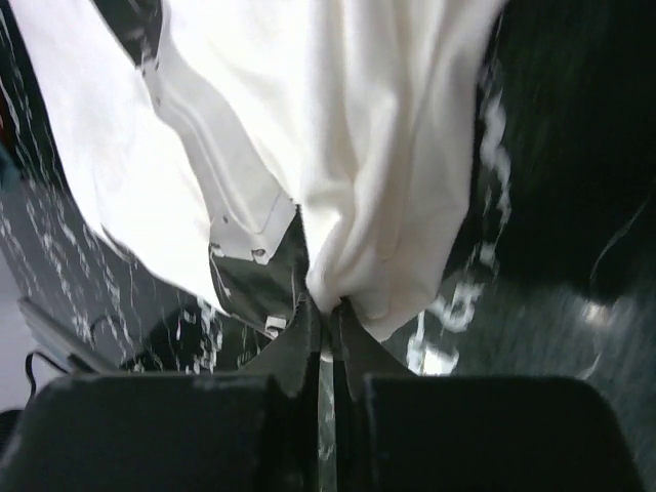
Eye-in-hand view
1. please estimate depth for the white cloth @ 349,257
It's about 118 millimeters away.
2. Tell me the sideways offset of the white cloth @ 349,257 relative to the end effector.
7 millimeters right to line up with the white cloth @ 349,257.
